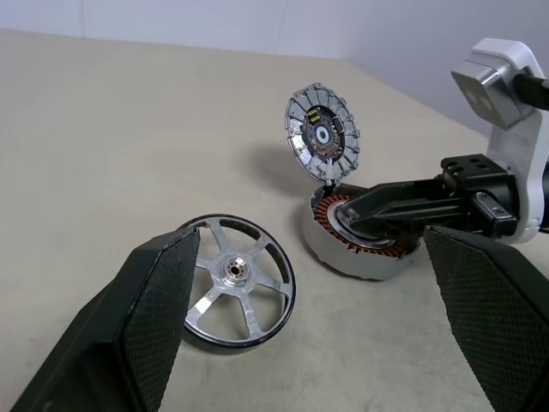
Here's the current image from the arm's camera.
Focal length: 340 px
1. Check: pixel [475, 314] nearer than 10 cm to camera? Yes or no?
yes
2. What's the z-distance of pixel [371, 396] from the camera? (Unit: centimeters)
17.2
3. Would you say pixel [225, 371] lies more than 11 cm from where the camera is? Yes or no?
yes
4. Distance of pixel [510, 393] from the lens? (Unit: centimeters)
6.6
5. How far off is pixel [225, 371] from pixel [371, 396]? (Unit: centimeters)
7.6
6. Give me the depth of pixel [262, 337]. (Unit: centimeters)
17.8
